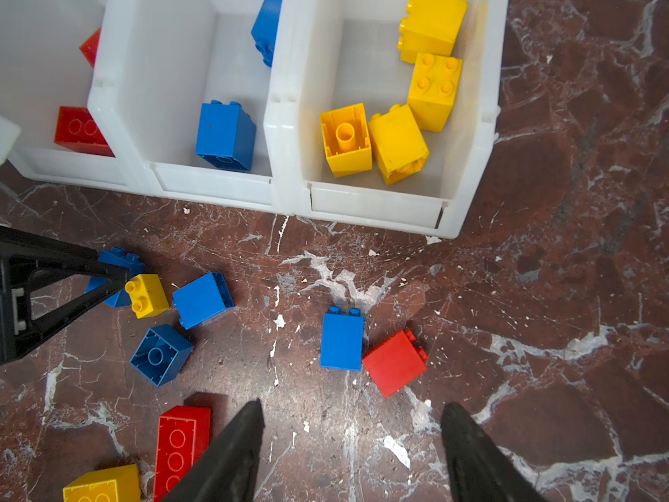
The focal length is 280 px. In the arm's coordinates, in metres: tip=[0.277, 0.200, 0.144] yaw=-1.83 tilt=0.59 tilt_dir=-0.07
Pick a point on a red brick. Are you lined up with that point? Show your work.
Red brick: pixel (394, 363)
Spot straight below the gripper: (372, 338)
Gap right in the picture ≈ 0.017 m
Gap up in the picture ≈ -0.013 m
Picture right, in the arm's axes = (cos(yaw), sin(yaw)) = (cos(-1.83), sin(-1.83)) = (-0.256, -0.967)
Picture up, in the arm's axes = (-sin(yaw), cos(yaw)) = (0.967, -0.256)
Move = gap right × picture right + gap up × picture up = 0.017 × (-0.256, -0.967) + (-0.013) × (0.967, -0.256) = (-0.017, -0.013) m
New position = tip + move = (0.277, 0.200) + (-0.017, -0.013) = (0.260, 0.187) m
Length of the move = √((-0.017)² + (-0.013)²) = 0.021 m
Lined up (within 0.02 m)? 0.021 ≥ 0.02, so no
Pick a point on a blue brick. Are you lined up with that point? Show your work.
Blue brick: pixel (342, 341)
Spot straight below the gripper: (372, 338)
Gap right in the picture ≈ -0.022 m
Gap up in the picture ≈ 0.000 m
Picture right, in the arm's axes = (cos(yaw), sin(yaw)) = (cos(-1.83), sin(-1.83)) = (-0.256, -0.967)
Picture up, in the arm's axes = (-sin(yaw), cos(yaw)) = (0.967, -0.256)
Move = gap right × picture right + gap up × picture up = -0.022 × (-0.256, -0.967) + 0.000 × (0.967, -0.256) = (0.006, 0.021) m
New position = tip + move = (0.277, 0.200) + (0.006, 0.021) = (0.283, 0.221) m
Length of the move = √(0.006² + 0.021²) = 0.022 m
Lined up (within 0.02 m)? 0.022 ≥ 0.02, so no
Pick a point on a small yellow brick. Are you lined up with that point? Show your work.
Small yellow brick: pixel (147, 295)
Spot straight below the gripper: (372, 338)
Gap right in the picture ≈ -0.186 m
Gap up in the picture ≈ 0.031 m
Picture right, in the arm's axes = (cos(yaw), sin(yaw)) = (cos(-1.83), sin(-1.83)) = (-0.256, -0.967)
Picture up, in the arm's axes = (-sin(yaw), cos(yaw)) = (0.967, -0.256)
Move = gap right × picture right + gap up × picture up = -0.186 × (-0.256, -0.967) + 0.031 × (0.967, -0.256) = (0.078, 0.172) m
New position = tip + move = (0.277, 0.200) + (0.078, 0.172) = (0.355, 0.372) m
Length of the move = √(0.078² + 0.172²) = 0.189 m
Lined up (within 0.02 m)? 0.189 ≥ 0.02, so no
